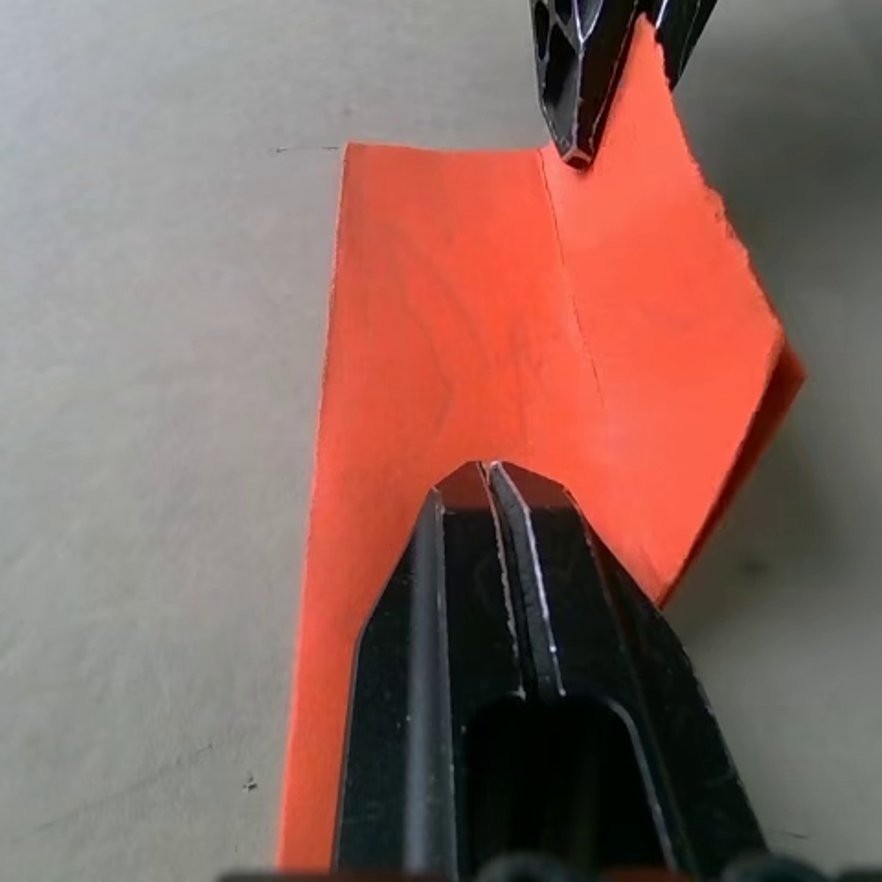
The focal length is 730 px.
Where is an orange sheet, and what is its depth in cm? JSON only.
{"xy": [539, 313], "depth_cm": 12.6}
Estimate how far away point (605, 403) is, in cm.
11.5
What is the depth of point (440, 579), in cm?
6.8
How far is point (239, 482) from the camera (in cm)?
10.5
